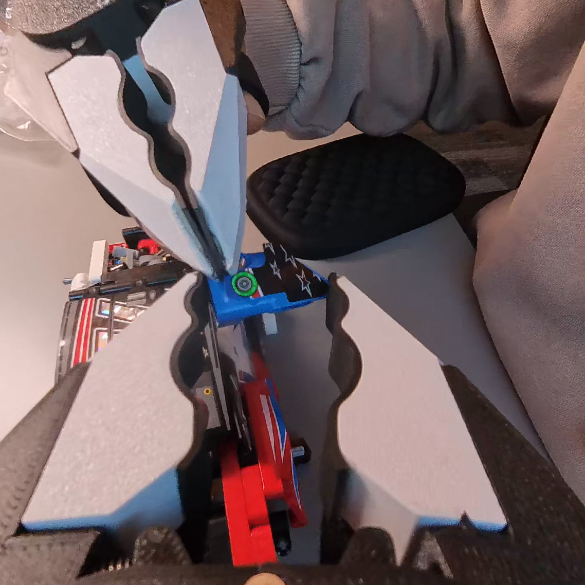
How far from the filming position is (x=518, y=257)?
0.25m

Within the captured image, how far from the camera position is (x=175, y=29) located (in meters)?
0.15

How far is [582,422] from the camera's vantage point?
8.08 inches

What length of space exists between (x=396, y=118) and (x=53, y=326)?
30.7 centimetres

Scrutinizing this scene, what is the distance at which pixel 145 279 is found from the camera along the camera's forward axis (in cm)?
21.7

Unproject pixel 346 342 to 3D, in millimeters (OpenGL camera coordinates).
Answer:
(13, -13, -102)

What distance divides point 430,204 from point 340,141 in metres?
0.11

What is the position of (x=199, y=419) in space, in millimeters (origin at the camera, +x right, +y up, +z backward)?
(-18, -25, -77)

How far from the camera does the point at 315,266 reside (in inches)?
12.61

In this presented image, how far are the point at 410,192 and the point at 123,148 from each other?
265mm

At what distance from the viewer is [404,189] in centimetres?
35.1

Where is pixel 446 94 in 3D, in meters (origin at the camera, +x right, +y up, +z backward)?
(0.119, 0.153, -0.343)

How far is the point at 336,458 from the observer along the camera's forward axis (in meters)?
0.07

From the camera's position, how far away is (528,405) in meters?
0.23

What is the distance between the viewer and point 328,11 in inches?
10.83
